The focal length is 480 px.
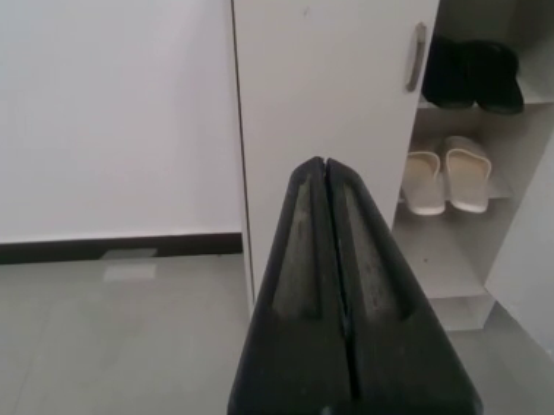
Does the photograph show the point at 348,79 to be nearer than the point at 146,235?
Yes

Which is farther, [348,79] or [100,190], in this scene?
[100,190]

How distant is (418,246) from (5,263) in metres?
1.125

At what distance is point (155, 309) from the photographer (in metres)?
1.252

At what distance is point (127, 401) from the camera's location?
1.081 meters

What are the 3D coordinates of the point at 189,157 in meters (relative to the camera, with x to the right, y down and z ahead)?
(-0.209, -0.122, 1.153)

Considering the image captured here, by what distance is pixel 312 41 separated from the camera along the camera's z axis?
66.3 centimetres

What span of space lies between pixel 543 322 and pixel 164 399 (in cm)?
83.5

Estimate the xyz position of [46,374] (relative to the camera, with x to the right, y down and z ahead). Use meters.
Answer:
(-0.535, 0.388, 1.124)

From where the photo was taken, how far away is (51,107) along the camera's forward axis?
102.7cm

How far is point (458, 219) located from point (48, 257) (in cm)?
112.2

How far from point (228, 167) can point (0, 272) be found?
0.719 metres

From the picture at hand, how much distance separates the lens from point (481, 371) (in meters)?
1.130

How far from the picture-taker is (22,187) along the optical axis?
117.7 centimetres

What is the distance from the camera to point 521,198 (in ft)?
3.122

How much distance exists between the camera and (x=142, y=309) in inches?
49.27

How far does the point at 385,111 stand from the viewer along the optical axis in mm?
753

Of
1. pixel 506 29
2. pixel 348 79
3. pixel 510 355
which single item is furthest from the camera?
pixel 510 355

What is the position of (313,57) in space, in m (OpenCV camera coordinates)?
(0.053, -0.216, 0.681)

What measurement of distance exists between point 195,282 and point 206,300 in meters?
0.068

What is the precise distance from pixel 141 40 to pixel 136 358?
72.7cm

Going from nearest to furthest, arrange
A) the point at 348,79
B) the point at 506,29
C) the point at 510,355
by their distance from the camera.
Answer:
the point at 348,79
the point at 506,29
the point at 510,355

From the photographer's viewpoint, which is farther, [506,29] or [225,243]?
[225,243]
